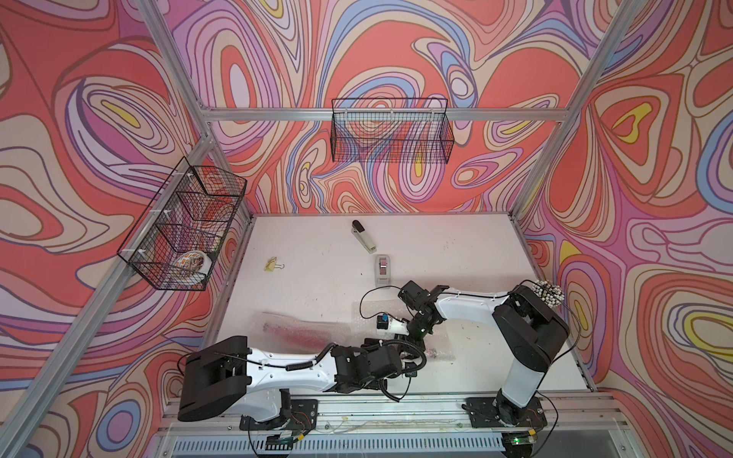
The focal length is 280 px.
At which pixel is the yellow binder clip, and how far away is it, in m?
(271, 264), 1.040 m
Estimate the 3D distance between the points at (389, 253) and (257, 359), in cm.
70.5
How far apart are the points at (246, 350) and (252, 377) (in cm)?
4.2
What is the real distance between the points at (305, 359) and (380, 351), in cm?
16.8
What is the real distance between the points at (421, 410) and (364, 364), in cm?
29.1
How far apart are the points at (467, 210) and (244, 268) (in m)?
0.966
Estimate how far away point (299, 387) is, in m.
0.509
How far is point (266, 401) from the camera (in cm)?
57.8
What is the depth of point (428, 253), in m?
1.094
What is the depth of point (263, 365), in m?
0.456
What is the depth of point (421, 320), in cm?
76.0
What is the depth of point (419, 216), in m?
1.259
